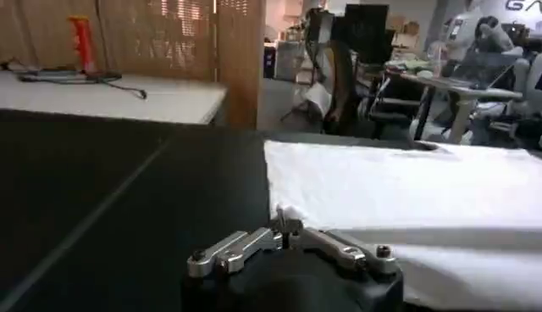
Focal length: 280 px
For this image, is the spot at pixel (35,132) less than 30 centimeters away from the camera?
Nope.
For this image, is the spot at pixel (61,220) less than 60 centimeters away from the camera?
Yep.
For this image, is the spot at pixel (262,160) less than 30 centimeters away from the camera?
Nope.
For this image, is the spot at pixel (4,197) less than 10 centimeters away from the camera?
Nope.
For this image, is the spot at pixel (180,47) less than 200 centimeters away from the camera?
Yep.
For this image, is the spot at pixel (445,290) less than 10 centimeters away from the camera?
Nope.
